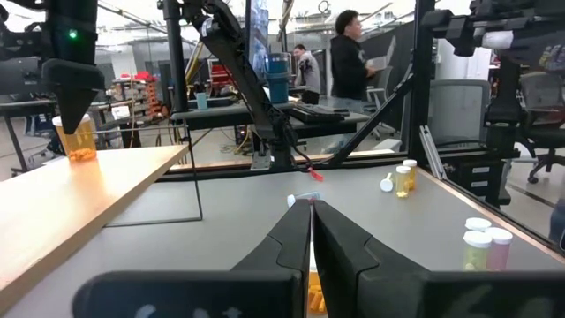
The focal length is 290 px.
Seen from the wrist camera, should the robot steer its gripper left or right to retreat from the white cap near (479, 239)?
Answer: left
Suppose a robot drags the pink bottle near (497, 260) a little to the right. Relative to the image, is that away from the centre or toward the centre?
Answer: away from the centre
